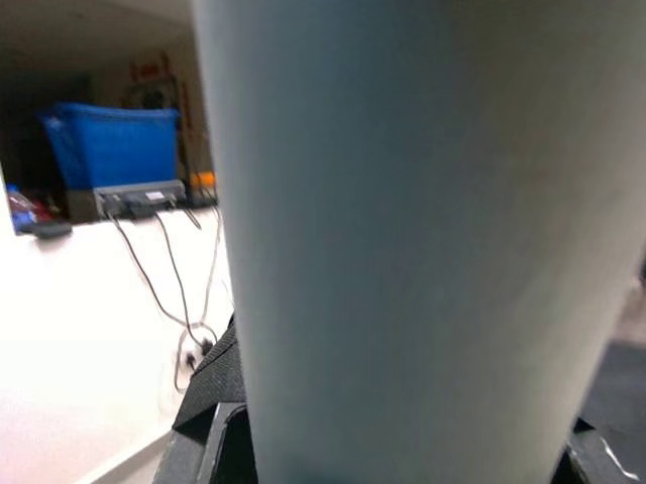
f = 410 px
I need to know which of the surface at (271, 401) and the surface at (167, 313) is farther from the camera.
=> The surface at (167, 313)
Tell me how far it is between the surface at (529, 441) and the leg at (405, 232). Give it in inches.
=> 1.6 inches
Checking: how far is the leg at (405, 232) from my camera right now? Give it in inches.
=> 1.6 inches
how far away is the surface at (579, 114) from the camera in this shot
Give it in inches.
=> 1.6 inches
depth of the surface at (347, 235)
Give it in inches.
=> 1.7 inches
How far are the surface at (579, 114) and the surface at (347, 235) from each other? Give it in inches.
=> 1.0 inches
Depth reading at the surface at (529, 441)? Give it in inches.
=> 2.3 inches
